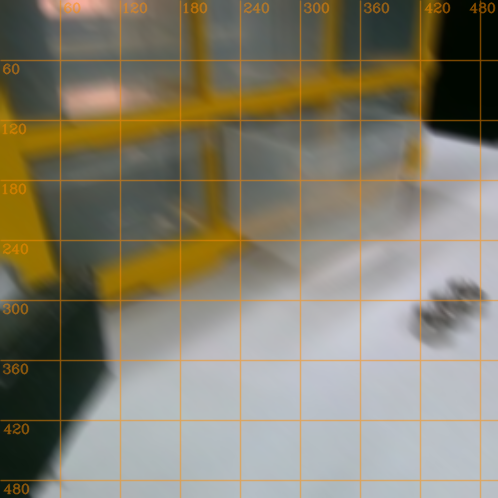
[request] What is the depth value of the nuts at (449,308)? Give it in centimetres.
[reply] Around 28.6 centimeters
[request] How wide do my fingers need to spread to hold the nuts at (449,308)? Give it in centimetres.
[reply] Around 2.3 centimeters
